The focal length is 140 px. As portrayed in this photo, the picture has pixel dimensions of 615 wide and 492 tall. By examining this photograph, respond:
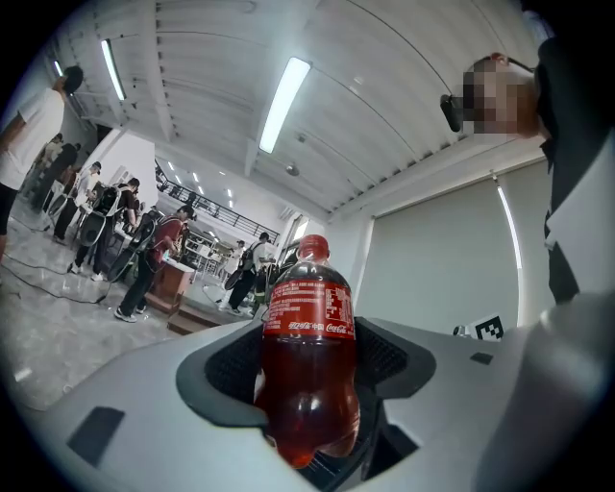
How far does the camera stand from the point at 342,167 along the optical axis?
1.879 meters

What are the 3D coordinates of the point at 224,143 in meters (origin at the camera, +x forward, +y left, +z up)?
(1.948, 1.430, 1.744)

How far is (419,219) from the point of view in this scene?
1.441m

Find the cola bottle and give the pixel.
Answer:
(309, 356)

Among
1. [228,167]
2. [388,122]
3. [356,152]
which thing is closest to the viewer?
[388,122]

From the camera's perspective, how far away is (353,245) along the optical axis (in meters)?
2.087

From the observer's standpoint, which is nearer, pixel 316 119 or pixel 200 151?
pixel 316 119

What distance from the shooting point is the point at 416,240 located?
1402mm

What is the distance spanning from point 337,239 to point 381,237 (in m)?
0.803

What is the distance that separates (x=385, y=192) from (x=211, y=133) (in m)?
2.859

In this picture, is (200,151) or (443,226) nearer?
(443,226)

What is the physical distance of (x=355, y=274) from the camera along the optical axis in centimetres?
190.2

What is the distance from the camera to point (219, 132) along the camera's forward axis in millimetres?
1726

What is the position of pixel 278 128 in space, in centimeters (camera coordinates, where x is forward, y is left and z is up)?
(124.8, 32.2, 123.2)

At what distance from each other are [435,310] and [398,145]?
1726mm

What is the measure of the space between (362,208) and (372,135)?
1118mm

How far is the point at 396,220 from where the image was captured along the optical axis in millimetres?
1746

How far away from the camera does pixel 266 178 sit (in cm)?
252.5
